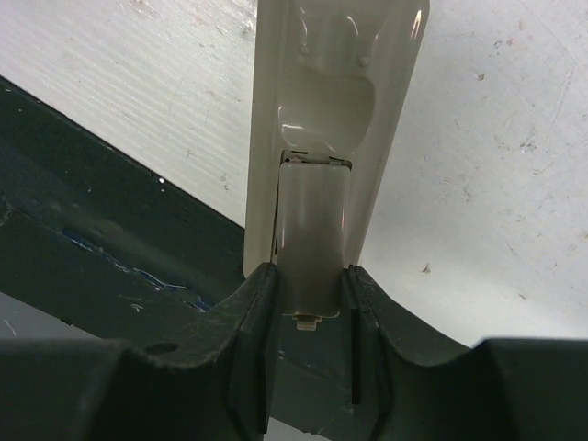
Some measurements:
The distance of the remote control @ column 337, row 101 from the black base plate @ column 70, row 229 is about 5.9 in.
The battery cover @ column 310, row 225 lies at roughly 5.2 in from the camera.
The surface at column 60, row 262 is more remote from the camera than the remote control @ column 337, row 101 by 3.7 in.
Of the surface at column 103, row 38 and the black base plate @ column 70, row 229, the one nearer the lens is the surface at column 103, row 38.
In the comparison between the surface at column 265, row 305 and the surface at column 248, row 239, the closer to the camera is the surface at column 265, row 305.
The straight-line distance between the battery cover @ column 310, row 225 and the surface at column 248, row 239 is 1.7 in.
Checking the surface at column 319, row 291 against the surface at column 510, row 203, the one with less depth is the surface at column 319, row 291.
